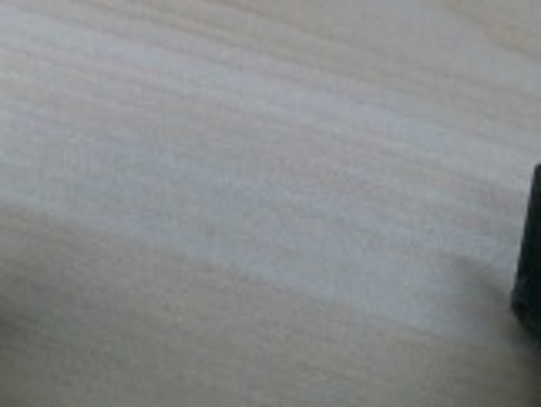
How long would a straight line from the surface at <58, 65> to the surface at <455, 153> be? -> 6.9 centimeters
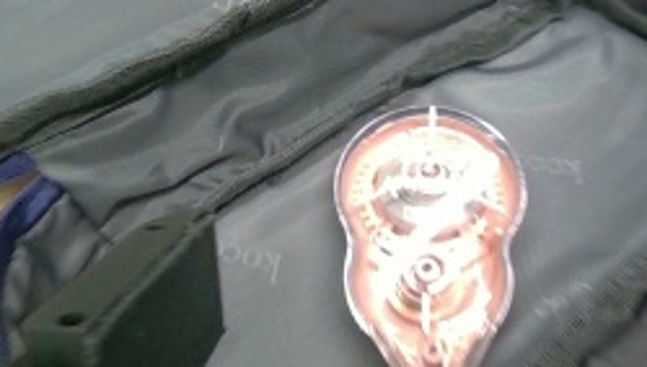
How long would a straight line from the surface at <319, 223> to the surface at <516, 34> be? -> 9.7 centimeters
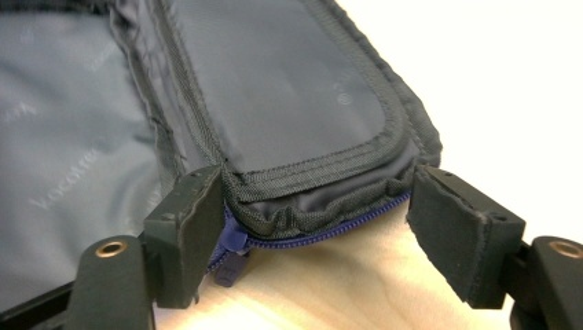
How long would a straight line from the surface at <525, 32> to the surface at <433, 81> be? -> 6.3 centimeters
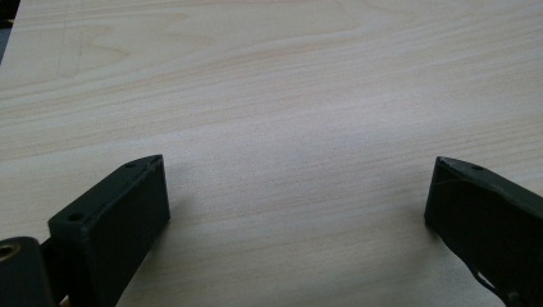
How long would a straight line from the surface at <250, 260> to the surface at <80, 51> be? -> 13.5 centimeters
